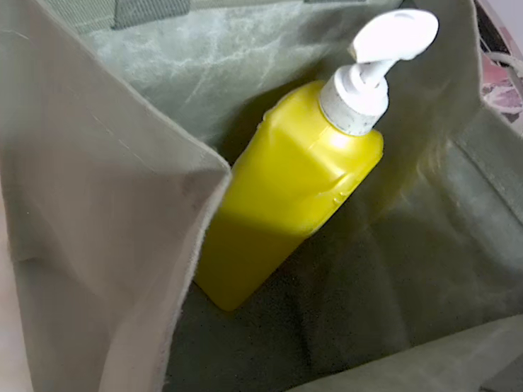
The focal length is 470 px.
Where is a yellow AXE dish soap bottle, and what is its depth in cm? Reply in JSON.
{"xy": [315, 149], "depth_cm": 27.6}
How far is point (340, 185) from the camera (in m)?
0.282
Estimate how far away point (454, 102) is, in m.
0.259
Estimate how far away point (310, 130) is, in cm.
27.6
